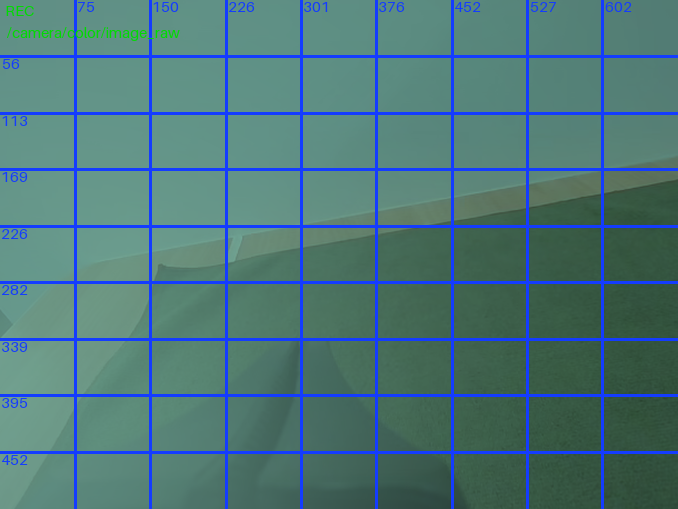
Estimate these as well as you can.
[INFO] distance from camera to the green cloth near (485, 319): 0.31m.
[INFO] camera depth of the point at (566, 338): 0.28m.
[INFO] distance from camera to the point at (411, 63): 0.41m.
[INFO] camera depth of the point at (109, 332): 0.40m.
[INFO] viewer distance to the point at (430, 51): 0.40m.
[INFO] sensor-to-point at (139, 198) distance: 0.48m.
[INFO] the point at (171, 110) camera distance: 0.43m.
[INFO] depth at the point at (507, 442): 0.23m.
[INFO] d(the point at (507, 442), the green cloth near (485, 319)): 0.10m.
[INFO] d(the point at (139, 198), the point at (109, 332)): 0.16m.
